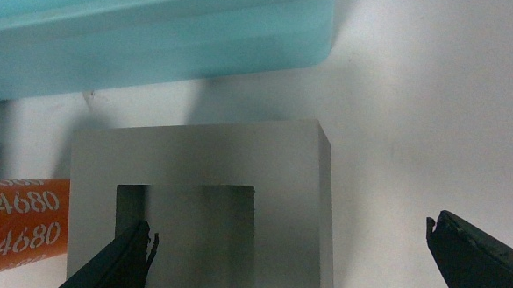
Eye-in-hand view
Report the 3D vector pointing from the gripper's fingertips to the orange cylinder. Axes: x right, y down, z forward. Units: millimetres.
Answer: (-117, 12, 63)
